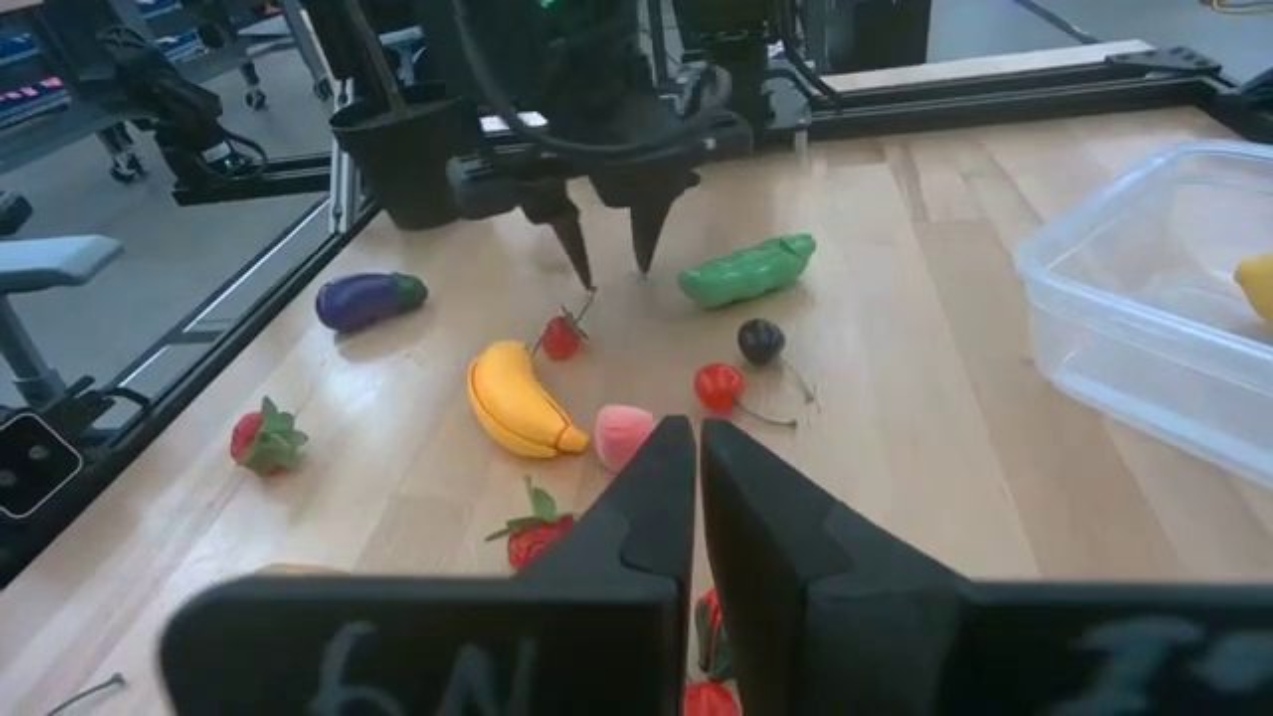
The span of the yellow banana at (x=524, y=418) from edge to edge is 3.4 cm.
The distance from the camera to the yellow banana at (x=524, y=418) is 31.7 cm.
